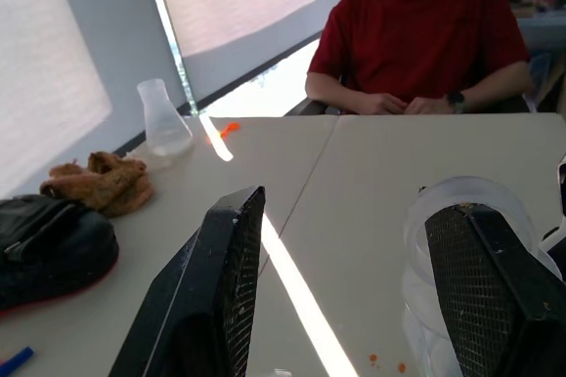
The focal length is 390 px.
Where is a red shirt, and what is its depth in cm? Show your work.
Position in the image: (457, 37)
Edge pixels: (315, 55), (516, 21)
Apparent span = sqrt((516 - 315)^2 + (55 - 21)^2) = 204 px
Actual span: about 55.4 cm
Depth = focal length * actual span / apparent span = 390 * 55.4 / 204 = 105.9 cm
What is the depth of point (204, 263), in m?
0.07
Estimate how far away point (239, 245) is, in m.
0.07
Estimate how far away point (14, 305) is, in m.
0.45
